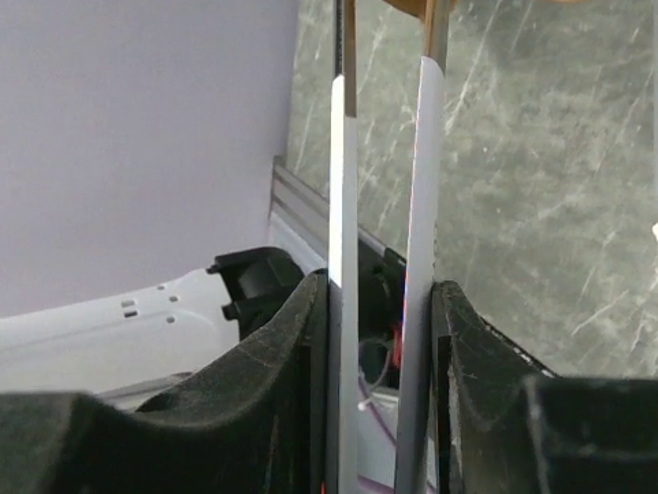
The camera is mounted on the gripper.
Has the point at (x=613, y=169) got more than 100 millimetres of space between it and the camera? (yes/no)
Yes.
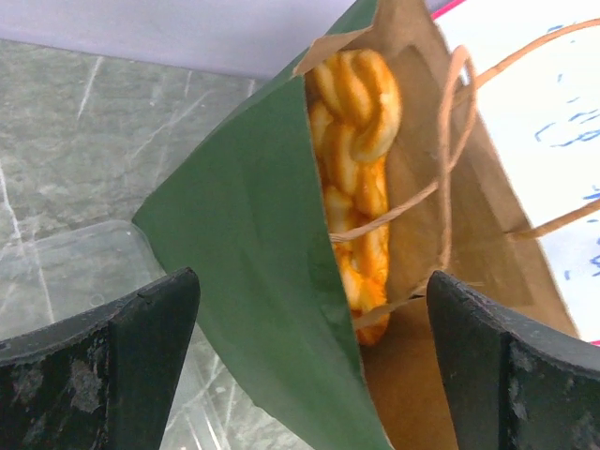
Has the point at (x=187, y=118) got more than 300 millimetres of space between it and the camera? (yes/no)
Yes.
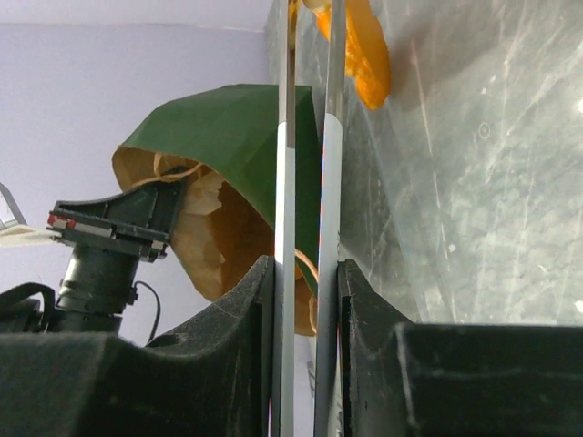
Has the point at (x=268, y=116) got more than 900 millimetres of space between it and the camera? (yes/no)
No.
